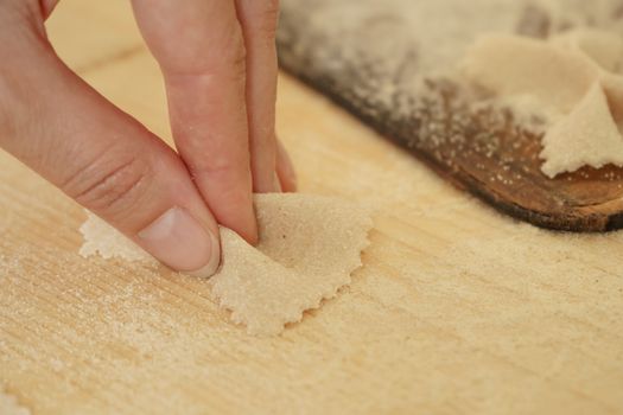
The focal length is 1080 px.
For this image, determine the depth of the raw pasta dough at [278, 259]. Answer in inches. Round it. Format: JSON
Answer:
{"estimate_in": 8}
